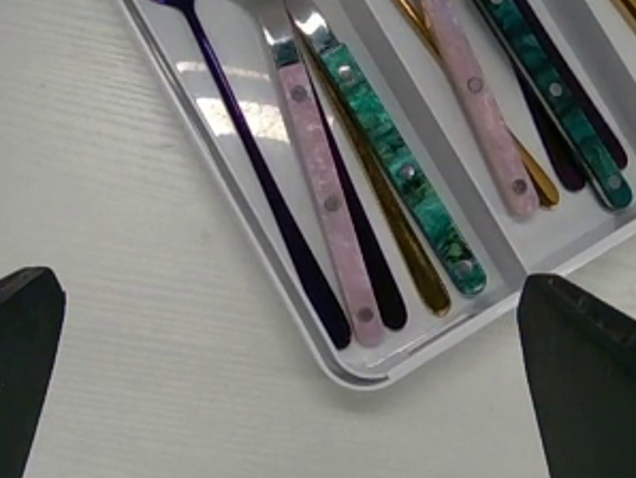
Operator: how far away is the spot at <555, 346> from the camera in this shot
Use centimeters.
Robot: about 13.0 centimeters
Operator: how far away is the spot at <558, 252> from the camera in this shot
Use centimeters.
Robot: about 34.7 centimeters
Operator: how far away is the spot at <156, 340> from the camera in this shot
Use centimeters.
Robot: about 33.6 centimeters
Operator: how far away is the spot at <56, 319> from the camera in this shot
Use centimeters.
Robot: about 15.5 centimeters
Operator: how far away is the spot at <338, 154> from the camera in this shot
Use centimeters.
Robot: about 33.8 centimeters
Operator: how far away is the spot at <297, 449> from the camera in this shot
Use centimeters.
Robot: about 33.6 centimeters
